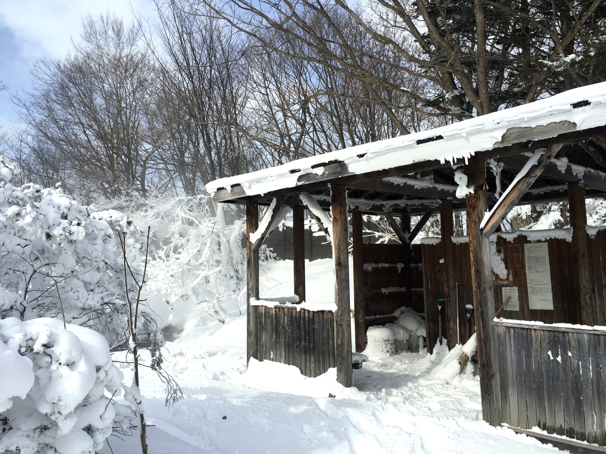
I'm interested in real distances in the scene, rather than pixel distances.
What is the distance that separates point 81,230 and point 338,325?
3027mm

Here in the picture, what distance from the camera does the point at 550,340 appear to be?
372 cm

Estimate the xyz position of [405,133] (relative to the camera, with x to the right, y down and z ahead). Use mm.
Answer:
(2430, -2219, 10438)

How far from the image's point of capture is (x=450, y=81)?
9250 mm

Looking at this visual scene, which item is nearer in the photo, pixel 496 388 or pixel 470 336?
pixel 496 388

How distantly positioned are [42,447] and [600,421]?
3.85 m

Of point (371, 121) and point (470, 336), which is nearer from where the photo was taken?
point (470, 336)

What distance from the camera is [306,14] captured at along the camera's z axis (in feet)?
40.2

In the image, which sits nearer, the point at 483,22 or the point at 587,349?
the point at 587,349

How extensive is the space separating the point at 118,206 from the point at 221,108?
234 inches

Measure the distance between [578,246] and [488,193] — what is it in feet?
5.70

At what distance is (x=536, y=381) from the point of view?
3.77 m

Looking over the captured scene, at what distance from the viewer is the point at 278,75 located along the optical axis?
41.9 ft

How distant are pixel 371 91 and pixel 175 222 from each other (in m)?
6.50

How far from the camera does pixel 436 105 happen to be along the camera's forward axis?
29.2 feet

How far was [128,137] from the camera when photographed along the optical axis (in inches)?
705

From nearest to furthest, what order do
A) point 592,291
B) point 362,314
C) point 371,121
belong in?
1. point 592,291
2. point 362,314
3. point 371,121

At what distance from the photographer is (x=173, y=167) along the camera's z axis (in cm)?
1800

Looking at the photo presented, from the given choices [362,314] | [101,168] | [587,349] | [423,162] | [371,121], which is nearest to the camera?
[587,349]

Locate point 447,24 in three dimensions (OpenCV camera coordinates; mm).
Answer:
(2558, -3597, 7789)

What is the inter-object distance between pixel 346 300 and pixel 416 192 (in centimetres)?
187

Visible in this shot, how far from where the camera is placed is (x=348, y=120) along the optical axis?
12250mm

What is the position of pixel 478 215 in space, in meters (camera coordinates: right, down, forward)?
(1.66, -0.11, 4.15)
